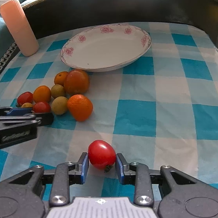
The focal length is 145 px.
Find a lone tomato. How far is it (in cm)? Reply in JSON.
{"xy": [102, 154], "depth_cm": 13.1}
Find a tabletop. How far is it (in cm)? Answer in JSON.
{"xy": [168, 96], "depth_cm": 19.8}
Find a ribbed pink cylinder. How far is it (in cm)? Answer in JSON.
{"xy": [19, 27], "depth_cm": 27.6}
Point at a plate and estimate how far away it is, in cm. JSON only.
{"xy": [81, 60], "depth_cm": 27.2}
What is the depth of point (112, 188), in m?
0.153
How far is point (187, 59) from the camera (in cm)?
22.9
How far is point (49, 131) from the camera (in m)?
0.211
